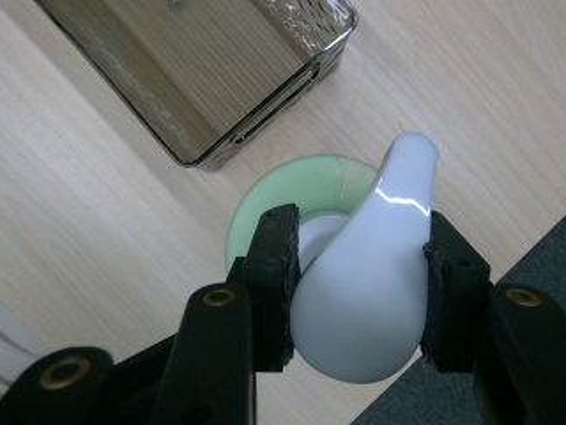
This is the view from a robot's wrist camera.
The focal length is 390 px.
Relative to the camera, is pixel (326, 124) farther off than pixel (457, 386)?
No

Distance of pixel (404, 115) from the lens?
Approximately 32.6 centimetres

Can you tell how far pixel (133, 247) is from the camera?
Approximately 33.5 centimetres

Between pixel (469, 192) and pixel (326, 124), how far is it?
Approximately 14.0 centimetres

